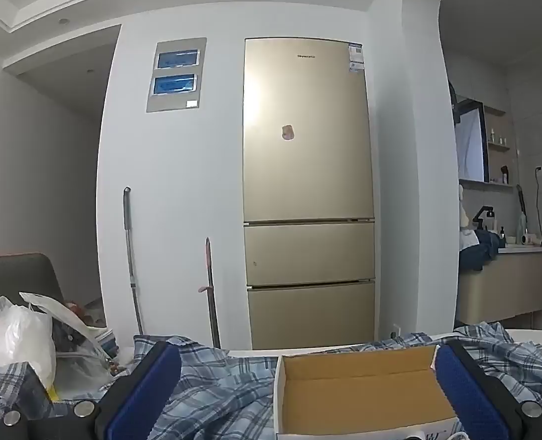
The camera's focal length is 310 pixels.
### What distance separates the spot at (150, 123) from the camera in feet? No need to be exact.
5 feet

### Does the spot at (106, 209) sit beyond the 8.2 feet mark from the camera?
no

### Is the camera more than 9 feet away from the spot at (166, 146)?
no

### Check which of the spot at (386, 336) and the spot at (257, 176) is farther from the camera.
the spot at (386, 336)

### Of the two, the spot at (244, 192) and the spot at (188, 89), which one is farther back?
the spot at (188, 89)

### I need the actual distance from the spot at (188, 89) to the spot at (244, 192), not the on-screen one. Give it in feet. No need to be exact.
3 feet

